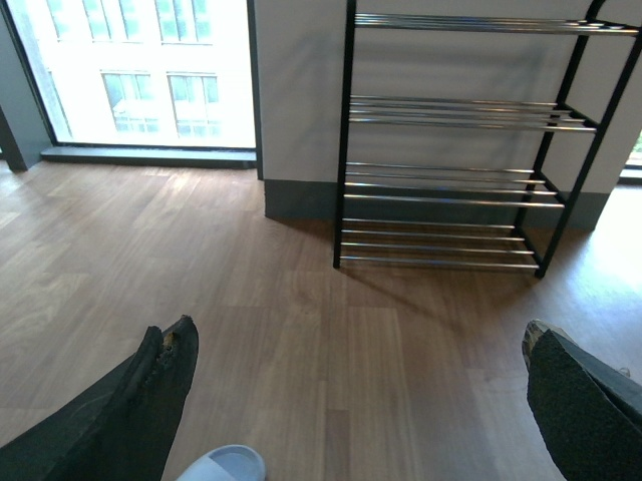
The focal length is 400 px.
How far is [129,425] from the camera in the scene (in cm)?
7.0

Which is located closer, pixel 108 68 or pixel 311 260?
pixel 311 260

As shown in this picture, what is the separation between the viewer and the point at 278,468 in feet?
1.840

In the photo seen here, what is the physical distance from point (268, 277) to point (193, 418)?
362 millimetres

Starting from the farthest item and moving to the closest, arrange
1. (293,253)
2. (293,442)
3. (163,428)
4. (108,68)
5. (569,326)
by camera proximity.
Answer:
(108,68), (293,253), (569,326), (293,442), (163,428)

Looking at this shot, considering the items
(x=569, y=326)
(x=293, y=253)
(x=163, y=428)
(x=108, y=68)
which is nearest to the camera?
(x=163, y=428)

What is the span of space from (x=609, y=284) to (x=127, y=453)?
1.076 m

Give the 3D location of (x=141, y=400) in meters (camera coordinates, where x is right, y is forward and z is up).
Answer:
(-0.033, 0.073, -0.029)

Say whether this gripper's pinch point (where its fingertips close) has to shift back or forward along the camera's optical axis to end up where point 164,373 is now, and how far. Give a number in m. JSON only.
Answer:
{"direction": "back", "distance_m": 0.021}

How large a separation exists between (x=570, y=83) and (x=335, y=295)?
701mm

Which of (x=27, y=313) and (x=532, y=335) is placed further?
(x=27, y=313)

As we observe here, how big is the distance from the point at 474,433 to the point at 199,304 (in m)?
0.562

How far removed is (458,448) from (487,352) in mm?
206

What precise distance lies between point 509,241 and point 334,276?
489 millimetres

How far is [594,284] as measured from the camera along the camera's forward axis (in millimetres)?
896

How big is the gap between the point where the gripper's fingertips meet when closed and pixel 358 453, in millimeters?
556

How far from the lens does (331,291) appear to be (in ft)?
2.863

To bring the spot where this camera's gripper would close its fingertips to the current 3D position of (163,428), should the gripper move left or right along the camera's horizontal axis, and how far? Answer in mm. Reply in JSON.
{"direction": "left", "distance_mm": 41}

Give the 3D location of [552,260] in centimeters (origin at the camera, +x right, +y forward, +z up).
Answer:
(57.8, 99.2, -3.8)

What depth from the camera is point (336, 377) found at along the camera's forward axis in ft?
2.249

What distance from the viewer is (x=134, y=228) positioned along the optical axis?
43.03 inches

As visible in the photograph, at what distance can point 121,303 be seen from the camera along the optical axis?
32.85 inches

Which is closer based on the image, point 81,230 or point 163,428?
point 163,428

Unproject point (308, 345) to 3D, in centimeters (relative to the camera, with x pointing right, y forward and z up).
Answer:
(-2.3, 74.3, -18.6)

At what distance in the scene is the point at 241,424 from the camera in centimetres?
61.3

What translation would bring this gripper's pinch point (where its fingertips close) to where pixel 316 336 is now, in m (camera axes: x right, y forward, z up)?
(-0.017, 0.660, -0.153)

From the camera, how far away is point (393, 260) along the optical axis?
96.5cm
